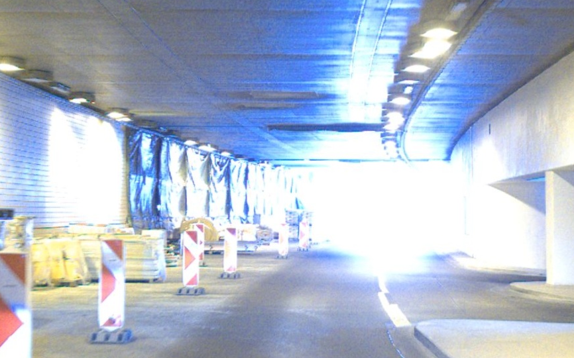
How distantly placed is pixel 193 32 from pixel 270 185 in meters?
51.6

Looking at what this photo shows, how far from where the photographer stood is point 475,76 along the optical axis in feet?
78.2

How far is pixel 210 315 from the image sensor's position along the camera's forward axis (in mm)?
16163

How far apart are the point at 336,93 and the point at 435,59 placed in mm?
6290

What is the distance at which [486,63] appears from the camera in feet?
71.5

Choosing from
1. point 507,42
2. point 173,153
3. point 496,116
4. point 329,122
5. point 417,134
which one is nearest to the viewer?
point 507,42

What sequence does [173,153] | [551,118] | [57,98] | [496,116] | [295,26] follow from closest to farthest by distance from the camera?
[295,26], [551,118], [57,98], [496,116], [173,153]

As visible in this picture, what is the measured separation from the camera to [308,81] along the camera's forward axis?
80.7 ft

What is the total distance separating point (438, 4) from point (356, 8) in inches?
47.2

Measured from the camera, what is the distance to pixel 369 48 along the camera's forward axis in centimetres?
1994

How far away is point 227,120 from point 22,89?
38.3ft

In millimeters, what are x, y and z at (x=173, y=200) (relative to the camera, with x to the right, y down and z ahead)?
(-4706, 828, 44412)

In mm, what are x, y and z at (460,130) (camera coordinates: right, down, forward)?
(6337, -1704, 39340)

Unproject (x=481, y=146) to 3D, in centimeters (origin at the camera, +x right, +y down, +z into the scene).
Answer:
(619, -98, 3428)

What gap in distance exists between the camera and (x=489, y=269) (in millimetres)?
31008

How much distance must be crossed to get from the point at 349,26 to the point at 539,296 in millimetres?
6712

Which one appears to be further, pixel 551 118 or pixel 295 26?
pixel 551 118

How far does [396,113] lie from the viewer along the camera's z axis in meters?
31.1

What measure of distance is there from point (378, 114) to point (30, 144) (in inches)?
462

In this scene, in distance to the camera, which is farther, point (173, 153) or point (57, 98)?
point (173, 153)

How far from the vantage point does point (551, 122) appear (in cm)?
2228

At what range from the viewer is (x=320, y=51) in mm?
20363

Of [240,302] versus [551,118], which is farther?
[551,118]
